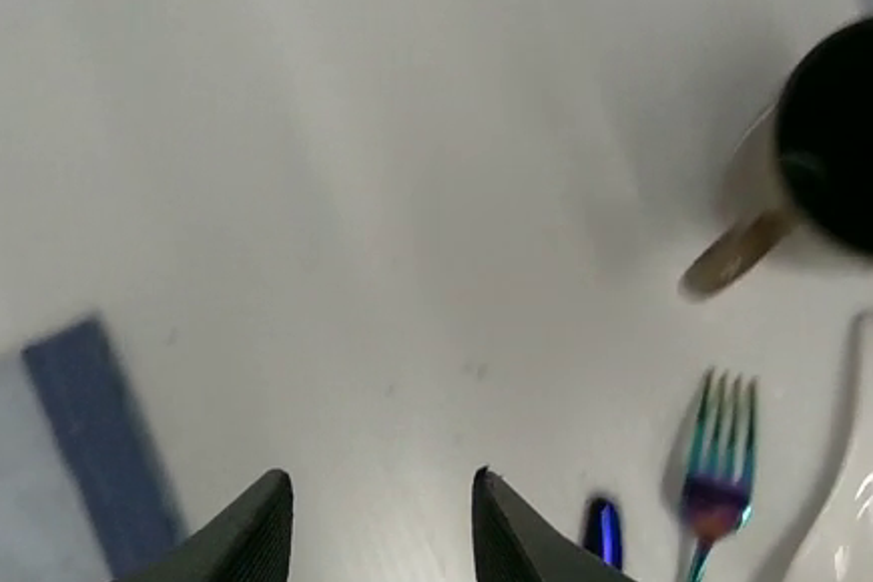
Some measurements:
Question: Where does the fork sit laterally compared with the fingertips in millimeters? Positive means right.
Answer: 118

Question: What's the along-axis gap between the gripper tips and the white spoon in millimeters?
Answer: 62

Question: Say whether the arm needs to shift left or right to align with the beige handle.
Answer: right

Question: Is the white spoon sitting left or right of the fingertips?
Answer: right

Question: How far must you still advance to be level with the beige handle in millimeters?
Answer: 86

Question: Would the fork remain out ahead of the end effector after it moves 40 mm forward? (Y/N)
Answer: Y

